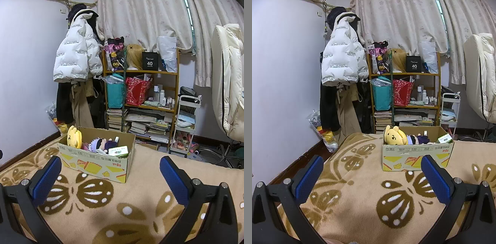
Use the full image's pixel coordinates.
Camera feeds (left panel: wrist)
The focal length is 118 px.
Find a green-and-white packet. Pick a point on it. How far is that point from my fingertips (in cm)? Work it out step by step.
Where the fingertips would meet: pixel (111, 155), depth ≈ 12.9 cm
Green-and-white packet: pixel (118, 151), depth ≈ 31.7 cm
Ahead = object depth - fingertip depth = 31.7 - 12.9 = 18.8 cm
Right of the fingertips ≈ 2.0 cm
Down from the fingertips ≈ 4.2 cm
Straight-line distance = √(ahead² + right² + down²) = √(18.8² + 2.0² + 4.2²) = 19.4 cm
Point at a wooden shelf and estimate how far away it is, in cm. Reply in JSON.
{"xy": [151, 71], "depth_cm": 87.6}
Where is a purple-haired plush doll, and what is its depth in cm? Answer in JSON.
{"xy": [98, 144], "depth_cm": 42.9}
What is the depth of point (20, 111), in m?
0.954
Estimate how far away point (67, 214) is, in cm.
24.0
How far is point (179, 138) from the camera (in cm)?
107.4
